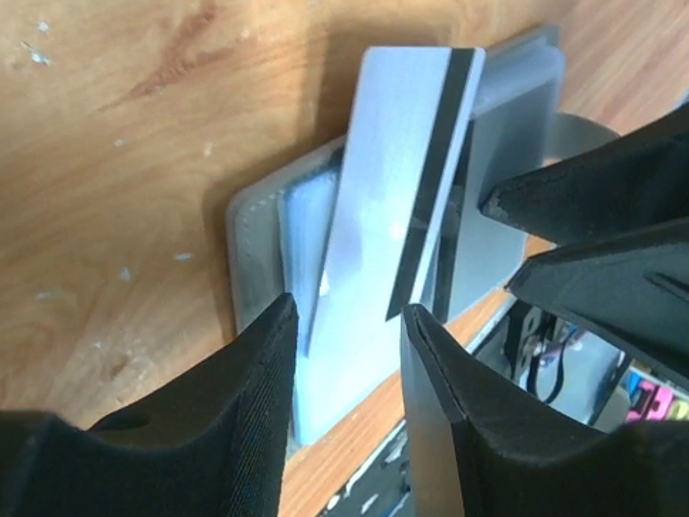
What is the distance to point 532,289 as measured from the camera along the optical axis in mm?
173

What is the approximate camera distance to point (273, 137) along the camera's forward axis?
0.140 meters

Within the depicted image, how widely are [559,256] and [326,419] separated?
3.44 inches

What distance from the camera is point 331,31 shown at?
0.140 m

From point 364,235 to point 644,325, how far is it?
0.295 feet

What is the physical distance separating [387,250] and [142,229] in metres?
0.075

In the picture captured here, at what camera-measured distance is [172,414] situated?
7.9 centimetres

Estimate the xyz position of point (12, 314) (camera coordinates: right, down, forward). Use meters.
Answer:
(-0.059, 0.010, 0.109)

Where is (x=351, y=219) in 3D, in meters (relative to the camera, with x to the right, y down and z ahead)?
(0.002, -0.010, 0.157)

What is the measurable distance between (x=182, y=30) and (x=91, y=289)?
5.2 centimetres

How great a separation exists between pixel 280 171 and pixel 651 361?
125mm

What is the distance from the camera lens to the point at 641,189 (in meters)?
0.205

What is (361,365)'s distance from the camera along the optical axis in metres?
0.197

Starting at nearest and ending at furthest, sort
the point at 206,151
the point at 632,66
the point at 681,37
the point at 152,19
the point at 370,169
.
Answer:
the point at 152,19 < the point at 206,151 < the point at 370,169 < the point at 632,66 < the point at 681,37

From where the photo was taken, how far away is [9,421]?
0.034 meters

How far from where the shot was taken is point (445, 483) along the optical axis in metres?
0.075

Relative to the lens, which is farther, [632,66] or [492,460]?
[632,66]

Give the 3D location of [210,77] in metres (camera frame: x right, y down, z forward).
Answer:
(-0.026, -0.035, 0.119)

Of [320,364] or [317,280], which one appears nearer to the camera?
[317,280]

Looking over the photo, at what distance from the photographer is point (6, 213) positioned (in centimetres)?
10.0

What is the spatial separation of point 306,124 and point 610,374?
2.505 ft

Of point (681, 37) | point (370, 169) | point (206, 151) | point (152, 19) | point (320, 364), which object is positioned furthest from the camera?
point (681, 37)

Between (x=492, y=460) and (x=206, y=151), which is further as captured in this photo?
(x=206, y=151)
